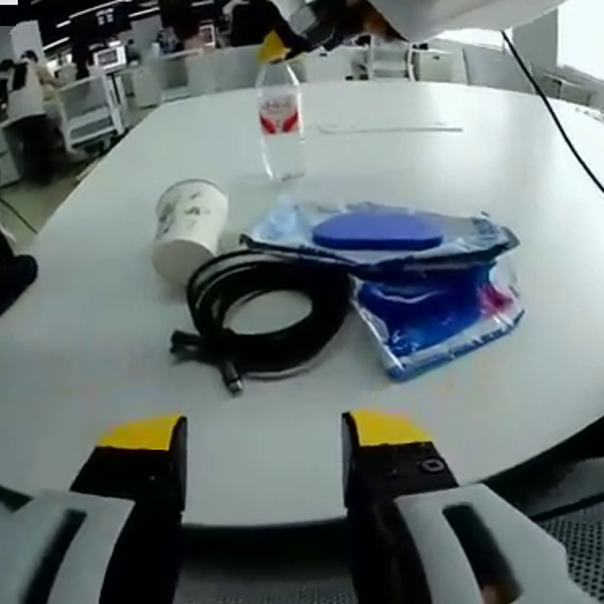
**gripper aperture needed for the paper cup at x=192, y=207 in centimeters?**
5.1 centimeters

**Give me the range from the camera to the paper cup at x=192, y=207. Report lengths in centimeters.**
28.0 centimeters

**What is the depth value of the blue plastic packet at x=426, y=320 in centimeters?**
22.0 centimeters

